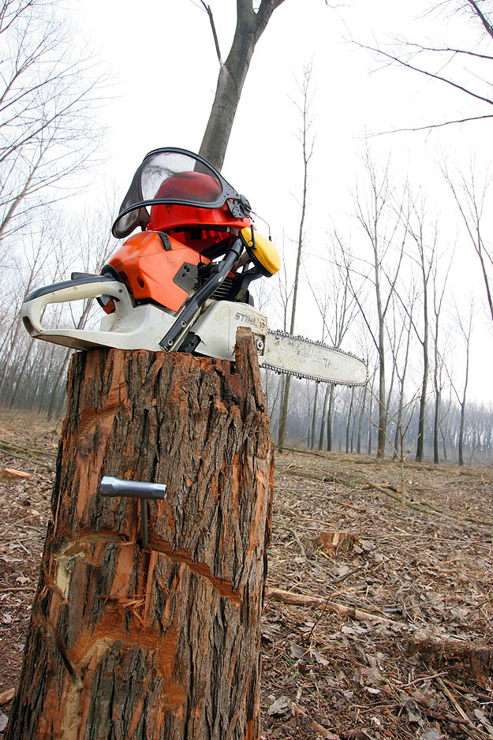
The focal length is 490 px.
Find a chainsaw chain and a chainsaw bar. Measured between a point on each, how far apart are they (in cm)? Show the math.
Chainsaw chain: pixel (305, 375), depth ≈ 150.0 cm
Chainsaw bar: pixel (311, 360), depth ≈ 151.3 cm
Offset in the image plane ≈ 5.1 cm
Depth offset = 151.3 - 150.0 = 1.3 cm
Total distance = sqrt(offset in the image plane^2 + depth offset^2) = sqrt(5.1^2 + 1.3^2) = 5.3 cm
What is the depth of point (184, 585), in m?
0.724
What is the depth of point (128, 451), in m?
0.762
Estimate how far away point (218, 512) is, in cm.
75.9
